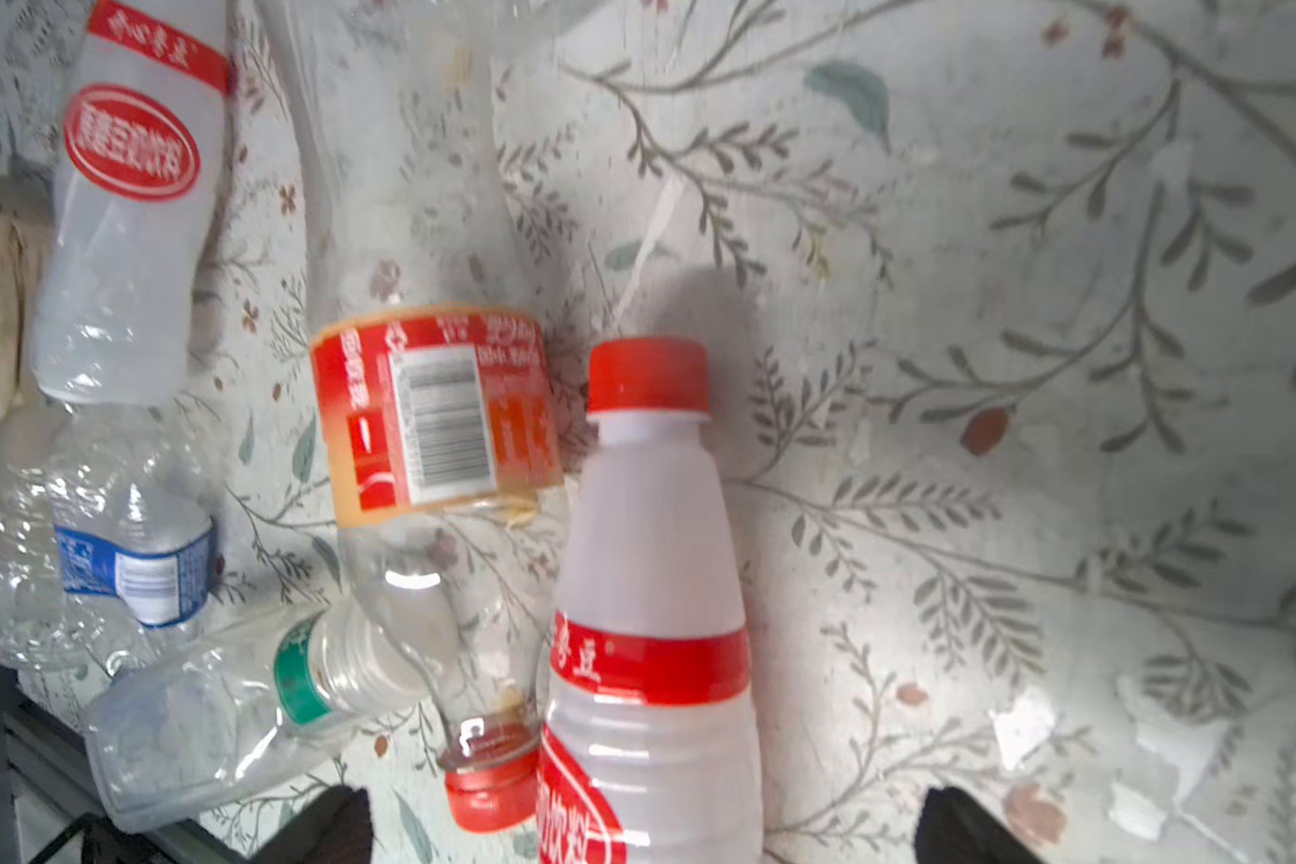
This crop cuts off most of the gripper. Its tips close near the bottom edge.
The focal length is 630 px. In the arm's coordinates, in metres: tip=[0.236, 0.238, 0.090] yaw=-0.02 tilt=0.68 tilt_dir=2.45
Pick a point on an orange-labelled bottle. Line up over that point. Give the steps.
Orange-labelled bottle: at (440, 421)
Spot straight below the gripper: (805, 653)
Gap right in the picture ≈ -0.072 m
Gap up in the picture ≈ 0.057 m
Picture right, in the arm's axes = (cos(yaw), sin(yaw)) = (cos(-0.02), sin(-0.02)) = (1.000, -0.020)
Picture up, in the arm's axes = (-sin(yaw), cos(yaw)) = (0.020, 1.000)
Move = gap right × picture right + gap up × picture up = -0.072 × (1.000, -0.020) + 0.057 × (0.020, 1.000) = (-0.071, 0.058) m
Goal = tip + move = (0.236, 0.238) + (-0.071, 0.058) = (0.165, 0.296) m
Length of the move = √((-0.071)² + 0.058²) = 0.092 m
Lined up already (within 0.02 m)? 0.092 ≥ 0.02, so no
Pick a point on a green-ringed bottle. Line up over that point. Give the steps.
Green-ringed bottle: at (218, 722)
Spot straight below the gripper: (805, 653)
Gap right in the picture ≈ -0.191 m
Gap up in the picture ≈ -0.042 m
Picture right, in the arm's axes = (cos(yaw), sin(yaw)) = (cos(-0.02), sin(-0.02)) = (1.000, -0.020)
Picture up, in the arm's axes = (-sin(yaw), cos(yaw)) = (0.020, 1.000)
Move = gap right × picture right + gap up × picture up = -0.191 × (1.000, -0.020) + (-0.042) × (0.020, 1.000) = (-0.192, -0.038) m
Goal = tip + move = (0.236, 0.238) + (-0.192, -0.038) = (0.044, 0.200) m
Length of the move = √((-0.192)² + (-0.038)²) = 0.196 m
Lined up already (within 0.02 m)? 0.196 ≥ 0.02, so no
